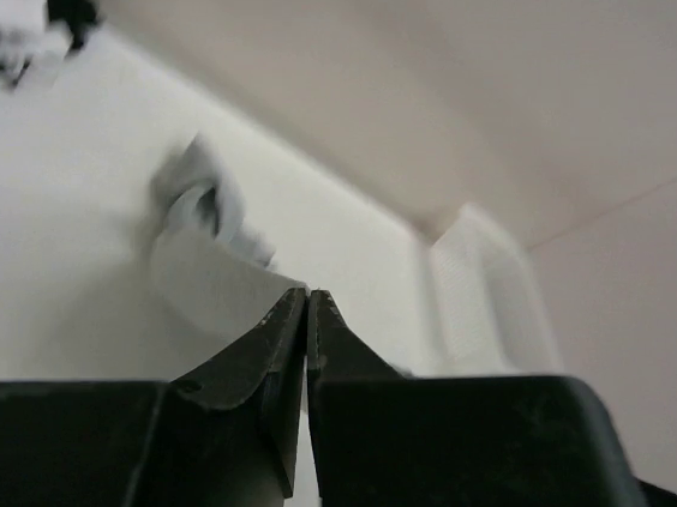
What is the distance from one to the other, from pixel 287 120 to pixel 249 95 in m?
0.075

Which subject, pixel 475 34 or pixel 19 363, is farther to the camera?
pixel 475 34

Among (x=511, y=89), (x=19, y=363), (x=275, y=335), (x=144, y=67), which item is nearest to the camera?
(x=275, y=335)

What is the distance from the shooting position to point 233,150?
665 mm

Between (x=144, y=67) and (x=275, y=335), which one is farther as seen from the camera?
(x=144, y=67)

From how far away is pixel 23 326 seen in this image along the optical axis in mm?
374

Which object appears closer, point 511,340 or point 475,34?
point 475,34

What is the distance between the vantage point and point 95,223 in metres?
0.462

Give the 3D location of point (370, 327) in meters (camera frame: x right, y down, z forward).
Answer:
(0.047, 0.111, 0.701)

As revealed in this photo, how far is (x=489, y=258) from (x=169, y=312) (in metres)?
0.773

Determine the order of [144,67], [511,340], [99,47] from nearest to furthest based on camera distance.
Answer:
[99,47] < [144,67] < [511,340]

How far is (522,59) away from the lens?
26.63 inches

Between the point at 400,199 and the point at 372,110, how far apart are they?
220 mm

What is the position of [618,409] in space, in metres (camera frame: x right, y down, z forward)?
(0.476, 0.265, 0.808)

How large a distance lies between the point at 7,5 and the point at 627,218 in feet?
3.349

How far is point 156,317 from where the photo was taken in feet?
1.513

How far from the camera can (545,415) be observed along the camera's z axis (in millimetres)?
33

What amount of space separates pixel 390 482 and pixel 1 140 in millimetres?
531

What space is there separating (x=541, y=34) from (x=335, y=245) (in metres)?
0.415

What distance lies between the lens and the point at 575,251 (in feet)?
3.231

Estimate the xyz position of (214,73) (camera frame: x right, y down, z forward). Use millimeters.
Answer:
(-185, -268, 685)

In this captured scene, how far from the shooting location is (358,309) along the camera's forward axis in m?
0.702

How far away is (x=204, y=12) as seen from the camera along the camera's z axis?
24.09 inches
